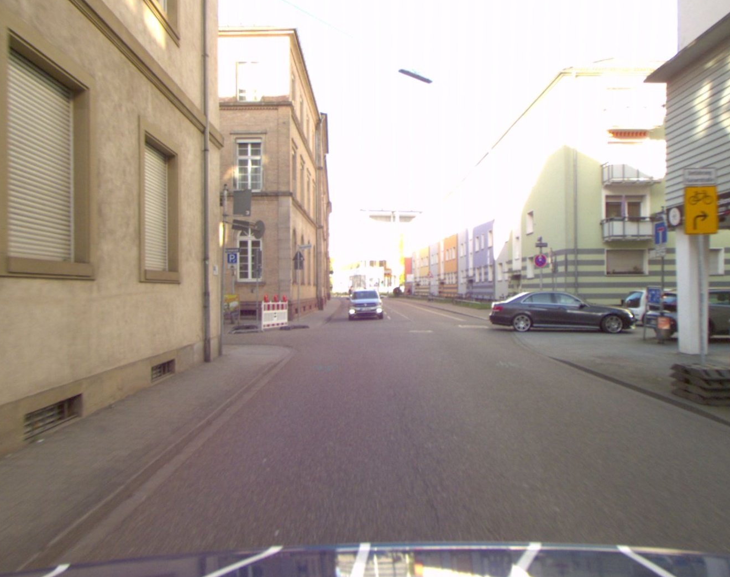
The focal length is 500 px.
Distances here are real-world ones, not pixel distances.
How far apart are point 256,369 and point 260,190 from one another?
15.6 m

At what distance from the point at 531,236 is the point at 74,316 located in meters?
28.5

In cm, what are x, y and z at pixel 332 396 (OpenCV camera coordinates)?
(-51, 166, 770)

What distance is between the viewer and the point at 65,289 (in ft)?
17.8

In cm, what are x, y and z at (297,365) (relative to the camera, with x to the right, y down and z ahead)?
(-150, 168, 1105)

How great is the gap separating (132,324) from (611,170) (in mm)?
23781

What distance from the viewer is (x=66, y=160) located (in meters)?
5.75

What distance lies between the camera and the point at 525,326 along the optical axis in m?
17.4

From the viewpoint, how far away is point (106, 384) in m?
6.29

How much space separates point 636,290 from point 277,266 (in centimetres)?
1783

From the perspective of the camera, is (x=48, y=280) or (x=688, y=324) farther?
(x=688, y=324)

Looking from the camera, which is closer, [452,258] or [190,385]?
[190,385]

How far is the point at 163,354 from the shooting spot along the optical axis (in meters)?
8.20

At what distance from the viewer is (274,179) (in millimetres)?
23473

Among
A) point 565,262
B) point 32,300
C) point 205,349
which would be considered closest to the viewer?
point 32,300

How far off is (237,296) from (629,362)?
14910 millimetres

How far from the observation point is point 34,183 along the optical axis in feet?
17.3

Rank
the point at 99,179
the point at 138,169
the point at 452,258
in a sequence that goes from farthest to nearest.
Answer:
the point at 452,258
the point at 138,169
the point at 99,179

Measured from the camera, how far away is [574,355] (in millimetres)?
11969

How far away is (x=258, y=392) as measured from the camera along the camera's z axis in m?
8.26

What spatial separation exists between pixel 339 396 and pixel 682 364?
25.2 ft

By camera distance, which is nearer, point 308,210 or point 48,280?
point 48,280

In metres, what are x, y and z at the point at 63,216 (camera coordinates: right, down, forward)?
(-3.45, -0.82, 5.77)
